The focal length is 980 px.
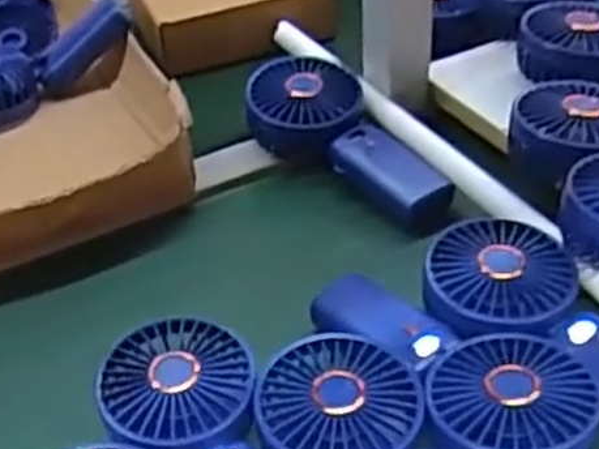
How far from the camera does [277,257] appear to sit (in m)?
0.676

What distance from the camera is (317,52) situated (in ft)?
2.711

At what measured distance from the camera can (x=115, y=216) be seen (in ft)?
2.234

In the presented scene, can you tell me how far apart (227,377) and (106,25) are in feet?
1.332

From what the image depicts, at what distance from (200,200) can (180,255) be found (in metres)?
0.050

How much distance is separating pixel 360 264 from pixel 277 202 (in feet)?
0.287

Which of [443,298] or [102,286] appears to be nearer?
[443,298]

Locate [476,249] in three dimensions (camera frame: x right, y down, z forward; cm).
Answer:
(10.5, 1.5, 58.8)

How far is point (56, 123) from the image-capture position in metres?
0.811

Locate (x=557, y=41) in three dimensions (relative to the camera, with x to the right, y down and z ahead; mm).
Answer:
(185, -132, 729)

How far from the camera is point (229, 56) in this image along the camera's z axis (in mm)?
846

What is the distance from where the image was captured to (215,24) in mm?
836

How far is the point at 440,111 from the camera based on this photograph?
76.3cm

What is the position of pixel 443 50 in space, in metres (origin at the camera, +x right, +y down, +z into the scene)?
(0.115, -0.139, 0.805)

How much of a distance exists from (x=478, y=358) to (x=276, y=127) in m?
0.279

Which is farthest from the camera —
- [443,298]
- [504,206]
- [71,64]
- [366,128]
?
[71,64]

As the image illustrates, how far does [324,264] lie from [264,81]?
15.9cm

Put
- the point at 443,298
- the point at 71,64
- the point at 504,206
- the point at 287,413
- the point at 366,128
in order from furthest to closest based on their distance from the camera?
1. the point at 71,64
2. the point at 366,128
3. the point at 504,206
4. the point at 443,298
5. the point at 287,413

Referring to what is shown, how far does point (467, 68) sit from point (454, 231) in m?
0.217

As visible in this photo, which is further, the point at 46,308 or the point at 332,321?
the point at 46,308

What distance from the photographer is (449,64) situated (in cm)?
78.2

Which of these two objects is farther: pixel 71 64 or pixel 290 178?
pixel 71 64

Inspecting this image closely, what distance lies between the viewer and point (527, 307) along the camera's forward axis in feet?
1.840
